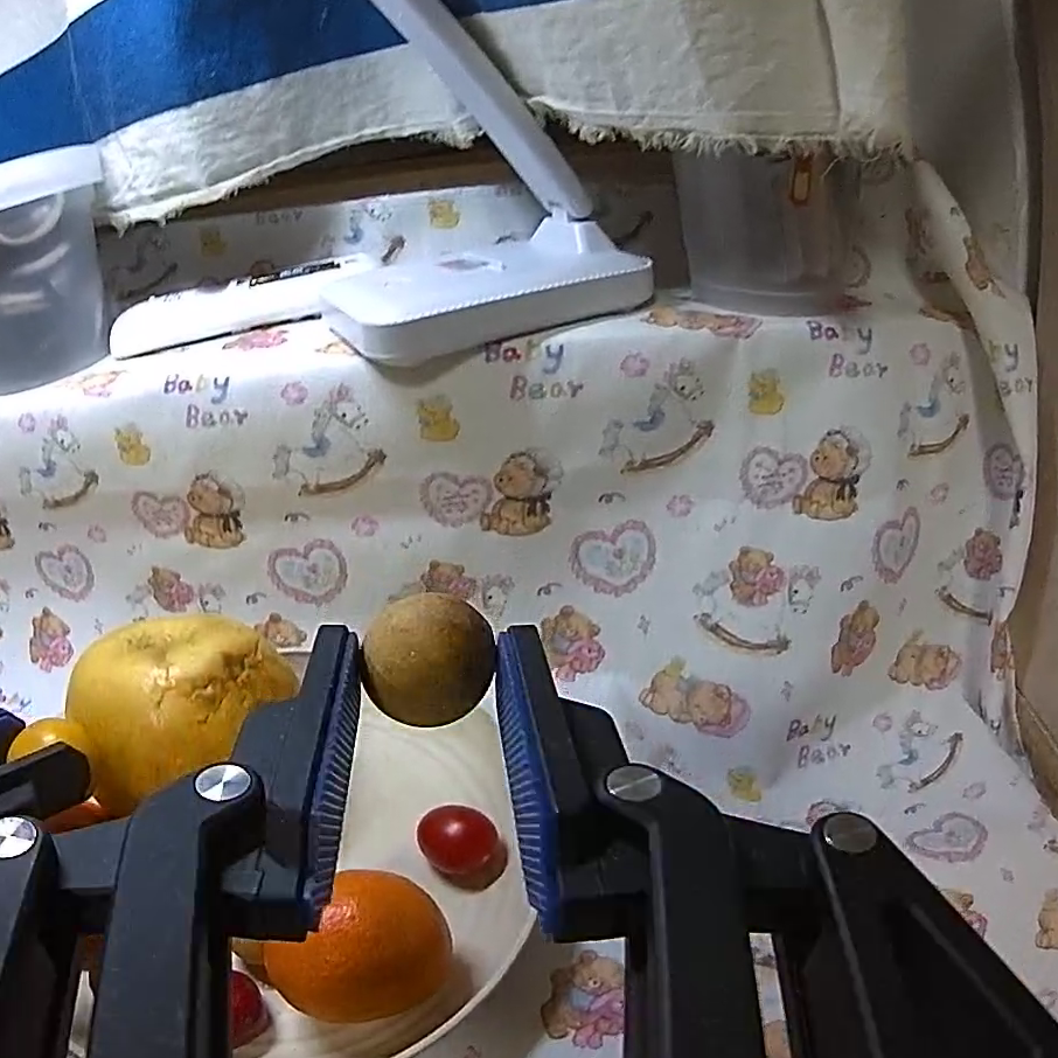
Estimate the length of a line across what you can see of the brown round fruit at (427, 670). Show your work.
Physical size ≈ 2.3 cm
Opposite edges: (427, 591), (427, 728)
Size in pixels = 728 - 591 = 137 px
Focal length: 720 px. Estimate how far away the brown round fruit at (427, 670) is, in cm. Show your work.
Depth = focal length * physical size / size in pixels = 720 * 2.3 / 137 = 12.1 cm
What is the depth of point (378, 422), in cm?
28.0
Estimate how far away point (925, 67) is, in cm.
22.7
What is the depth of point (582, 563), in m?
0.30
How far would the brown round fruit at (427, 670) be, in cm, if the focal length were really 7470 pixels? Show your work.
Depth = focal length * physical size / size in pixels = 7470 * 2.3 / 137 = 125.4 cm
